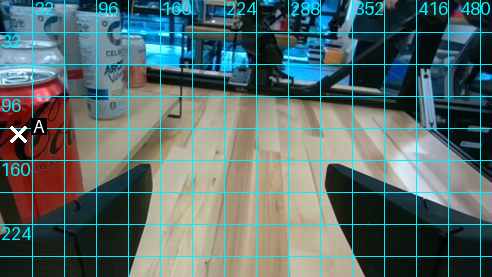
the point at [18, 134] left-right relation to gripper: left
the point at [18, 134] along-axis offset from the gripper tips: 8.1 cm
